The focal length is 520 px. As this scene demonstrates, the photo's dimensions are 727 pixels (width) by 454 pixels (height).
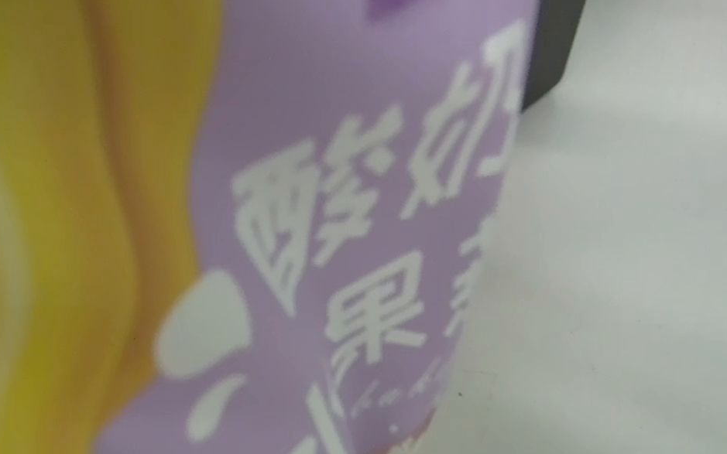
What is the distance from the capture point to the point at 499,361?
0.239 meters

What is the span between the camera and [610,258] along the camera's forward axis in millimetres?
275

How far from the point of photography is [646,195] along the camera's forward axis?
0.302 meters

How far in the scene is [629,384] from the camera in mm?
232

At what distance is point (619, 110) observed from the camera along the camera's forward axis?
0.349m

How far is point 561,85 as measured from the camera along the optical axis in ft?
1.211

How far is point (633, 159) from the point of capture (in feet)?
1.048

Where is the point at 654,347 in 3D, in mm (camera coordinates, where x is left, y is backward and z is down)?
(-118, -243, 48)

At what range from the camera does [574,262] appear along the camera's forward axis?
0.898 ft

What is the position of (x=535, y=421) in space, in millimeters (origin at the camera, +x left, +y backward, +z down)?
(-66, -221, 73)

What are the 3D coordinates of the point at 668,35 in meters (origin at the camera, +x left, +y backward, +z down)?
(-0.194, -0.400, -0.115)

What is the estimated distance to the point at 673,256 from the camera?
275mm
